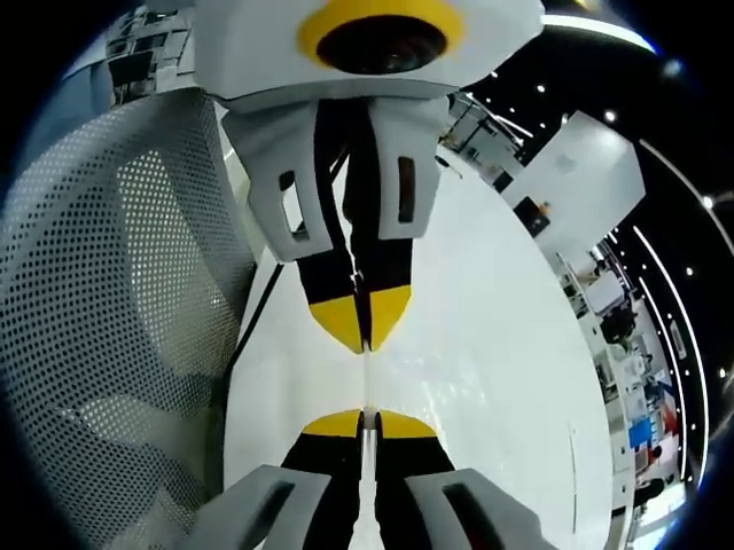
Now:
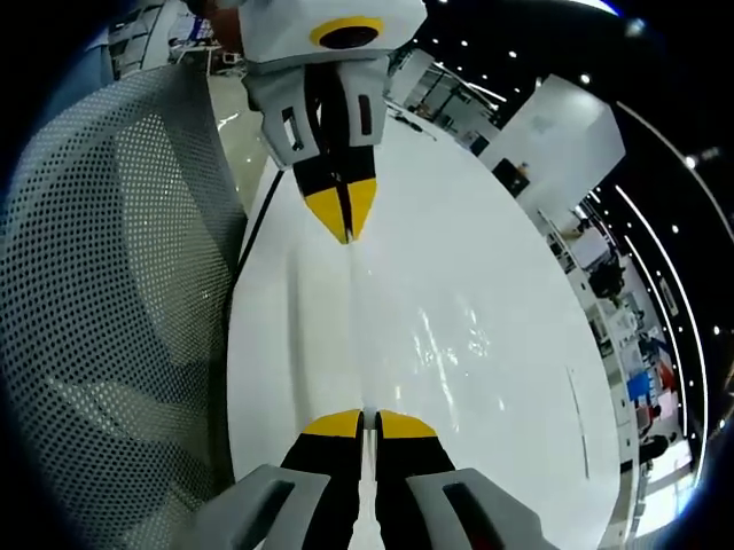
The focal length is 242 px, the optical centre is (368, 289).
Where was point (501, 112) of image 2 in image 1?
[527, 148]
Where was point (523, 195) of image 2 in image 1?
[542, 235]
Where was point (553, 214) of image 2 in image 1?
[570, 256]
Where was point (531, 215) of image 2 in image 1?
[548, 256]
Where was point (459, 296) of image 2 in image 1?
[469, 360]
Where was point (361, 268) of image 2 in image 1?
hidden
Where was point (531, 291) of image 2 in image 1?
[542, 347]
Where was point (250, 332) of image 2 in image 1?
[247, 396]
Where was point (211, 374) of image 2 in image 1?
[206, 427]
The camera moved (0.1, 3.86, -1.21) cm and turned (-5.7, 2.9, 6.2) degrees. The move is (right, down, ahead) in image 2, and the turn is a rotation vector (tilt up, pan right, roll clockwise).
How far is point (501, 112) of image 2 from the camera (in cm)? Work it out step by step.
Same point in image 1: (527, 148)
Lens distortion: too large to triangulate
Depth: about 199.9 cm
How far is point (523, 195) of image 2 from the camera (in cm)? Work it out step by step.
Same point in image 1: (542, 235)
Lens distortion: too large to triangulate
Depth: about 196.5 cm
